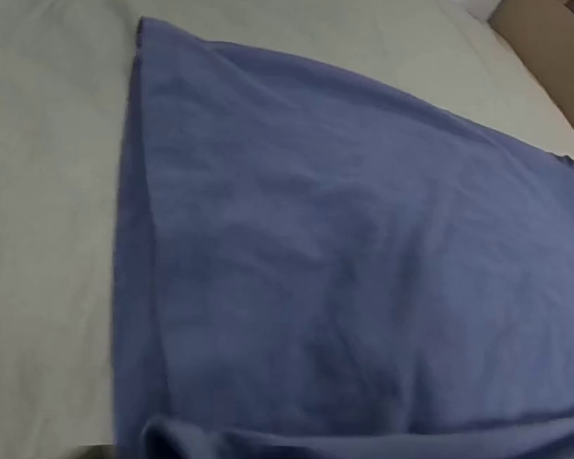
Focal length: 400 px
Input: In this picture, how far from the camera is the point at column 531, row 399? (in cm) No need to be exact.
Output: 21 centimeters or so.
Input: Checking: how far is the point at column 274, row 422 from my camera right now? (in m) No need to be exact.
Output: Maybe 0.14 meters.
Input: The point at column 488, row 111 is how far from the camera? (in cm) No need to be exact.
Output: The point at column 488, row 111 sits about 42 centimeters away.
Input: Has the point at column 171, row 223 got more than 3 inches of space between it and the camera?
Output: Yes
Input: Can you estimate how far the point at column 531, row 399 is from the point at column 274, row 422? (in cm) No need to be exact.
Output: They're about 17 centimeters apart.
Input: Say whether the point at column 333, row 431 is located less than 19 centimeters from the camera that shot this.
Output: Yes
